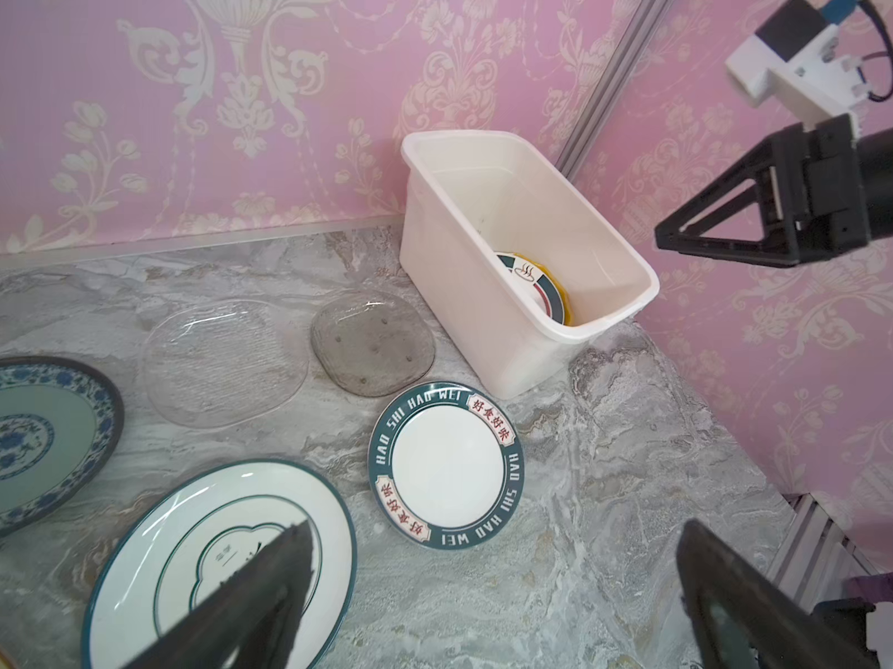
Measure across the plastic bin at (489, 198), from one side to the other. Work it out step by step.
Physical span ≈ 26.8 cm
Edge pixels: (424, 298), (572, 186)
Span in pixels = √((572 − 424)² + (298 − 186)²) = 186 px
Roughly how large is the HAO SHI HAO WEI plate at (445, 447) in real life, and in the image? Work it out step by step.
Physical span ≈ 17.8 cm
Edge pixels: (368, 465), (523, 465)
Span in pixels = 523 − 368 = 155 px
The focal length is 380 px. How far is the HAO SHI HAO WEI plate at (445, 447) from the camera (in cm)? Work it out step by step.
Depth = focal length × physical span ÷ span in pixels = 380 × 17.8 ÷ 155 = 43.6 cm
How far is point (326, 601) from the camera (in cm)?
31.9
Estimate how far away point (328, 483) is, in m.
0.36
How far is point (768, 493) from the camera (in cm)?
60.4
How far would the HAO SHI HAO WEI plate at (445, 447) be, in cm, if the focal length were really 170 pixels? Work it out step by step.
Depth = focal length × physical span ÷ span in pixels = 170 × 17.8 ÷ 155 = 19.5 cm
